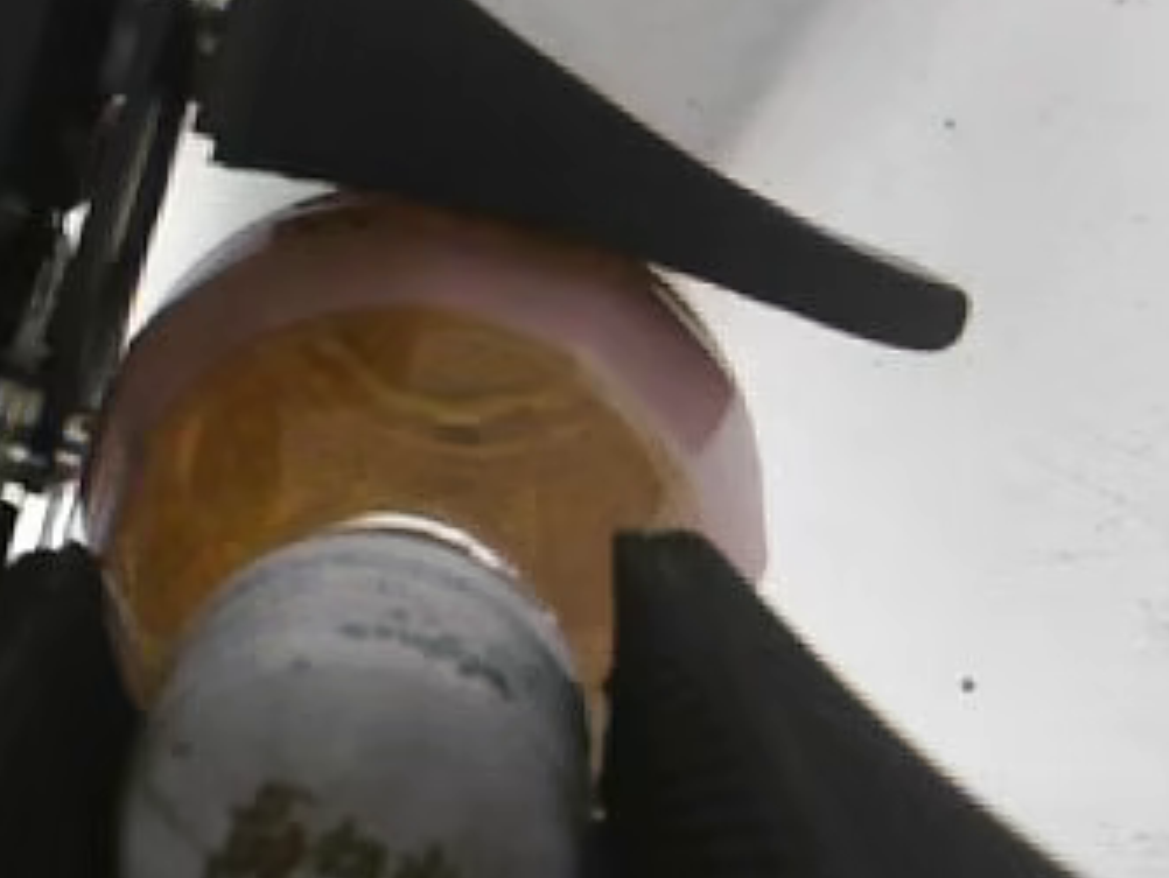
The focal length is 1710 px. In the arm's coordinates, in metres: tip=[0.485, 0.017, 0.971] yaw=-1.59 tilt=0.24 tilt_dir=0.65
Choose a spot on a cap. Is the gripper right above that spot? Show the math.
Cap: pixel (358, 841)
Spot straight below the gripper: (359, 671)
Error right in the picture ~ 0.002 m
Error up in the picture ~ -0.002 m
Picture right, in the arm's axes = (cos(yaw), sin(yaw)) = (cos(-1.59), sin(-1.59)) = (-0.019, -1.000)
Picture up, in the arm's axes = (-sin(yaw), cos(yaw)) = (1.000, -0.019)
Move = error right * picture right + error up * picture up = 0.002 * (-0.019, -1.000) + (-0.002) * (1.000, -0.019) = (-0.002, -0.002) m
New position = tip + move = (0.485, 0.017) + (-0.002, -0.002) = (0.483, 0.015) m
Length of the move = sqrt((-0.002)**2 + (-0.002)**2) = 0.003 m
Lined up (within 0.02 m)? 0.003 < 0.02, so yes
